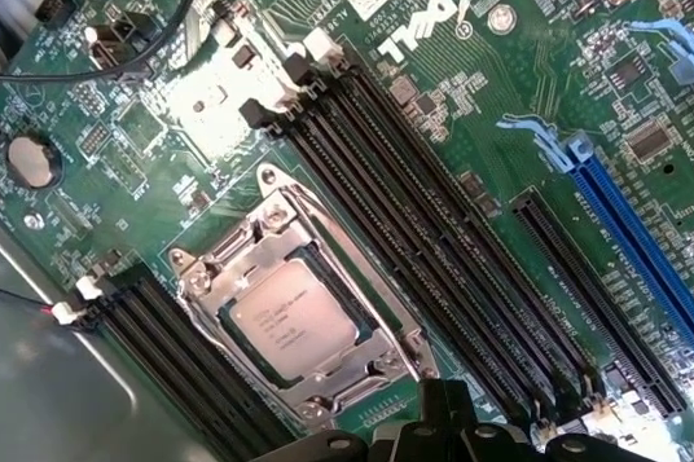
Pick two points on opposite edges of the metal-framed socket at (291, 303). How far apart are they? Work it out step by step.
True span ≈ 8.2 cm
Edges: (230, 231), (369, 394)
Span in pixels = √((369 - 230)² + (394 - 231)²) = 214 px
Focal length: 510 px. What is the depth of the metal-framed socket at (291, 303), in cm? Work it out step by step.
Distance = focal length × true span / span in pixels = 510 × 8.2 / 214 = 19.5 cm
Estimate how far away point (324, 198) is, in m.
0.18
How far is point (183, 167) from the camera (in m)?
0.19
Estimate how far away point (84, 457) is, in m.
0.20
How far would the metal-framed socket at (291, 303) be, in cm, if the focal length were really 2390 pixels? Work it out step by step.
Distance = focal length × true span / span in pixels = 2390 × 8.2 / 214 = 91.6 cm
